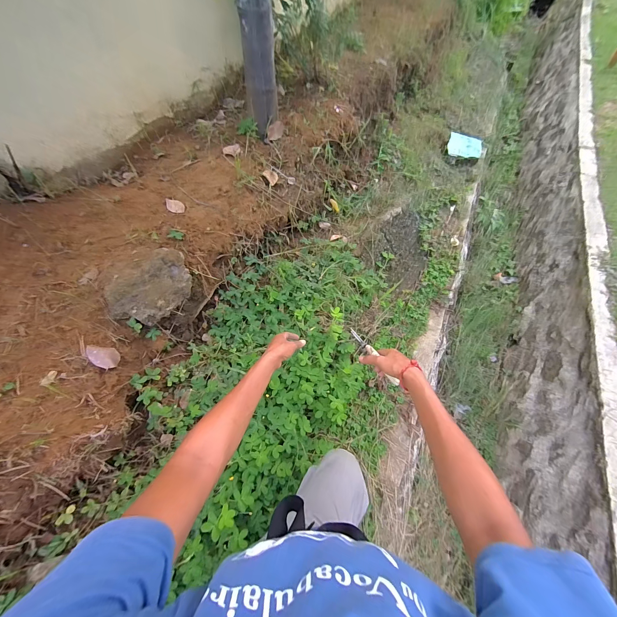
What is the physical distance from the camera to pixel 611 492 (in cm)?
145.9

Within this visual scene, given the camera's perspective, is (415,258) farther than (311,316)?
Yes

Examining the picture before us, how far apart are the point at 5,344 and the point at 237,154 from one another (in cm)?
101.1

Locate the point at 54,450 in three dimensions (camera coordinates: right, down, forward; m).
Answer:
(-0.602, 0.336, 0.650)

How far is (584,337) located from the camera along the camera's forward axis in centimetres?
202.0

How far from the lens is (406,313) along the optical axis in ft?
5.256

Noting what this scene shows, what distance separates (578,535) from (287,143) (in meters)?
2.587

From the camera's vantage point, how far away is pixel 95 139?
1085mm

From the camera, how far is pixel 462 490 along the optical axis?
345 mm

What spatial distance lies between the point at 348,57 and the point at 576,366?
8.715 ft

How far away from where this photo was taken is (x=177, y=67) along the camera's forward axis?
1235 mm

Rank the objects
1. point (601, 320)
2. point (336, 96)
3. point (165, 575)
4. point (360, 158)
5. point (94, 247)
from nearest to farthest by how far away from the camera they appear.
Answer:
point (165, 575)
point (94, 247)
point (336, 96)
point (360, 158)
point (601, 320)

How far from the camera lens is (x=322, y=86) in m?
1.486

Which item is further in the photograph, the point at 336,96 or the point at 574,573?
the point at 336,96

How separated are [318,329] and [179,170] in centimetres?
85.6

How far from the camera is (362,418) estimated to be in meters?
1.328

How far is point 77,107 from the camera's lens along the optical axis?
3.382 ft

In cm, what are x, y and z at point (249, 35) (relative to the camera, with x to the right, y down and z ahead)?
(-20.7, -95.5, 95.9)

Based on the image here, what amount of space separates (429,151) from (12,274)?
239.8 centimetres

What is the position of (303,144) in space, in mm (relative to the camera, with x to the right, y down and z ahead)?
(-25, -787, 1310)

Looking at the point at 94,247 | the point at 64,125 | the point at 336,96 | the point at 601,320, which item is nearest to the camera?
the point at 94,247

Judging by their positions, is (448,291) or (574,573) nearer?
(574,573)

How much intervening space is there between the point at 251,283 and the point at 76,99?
0.931 m
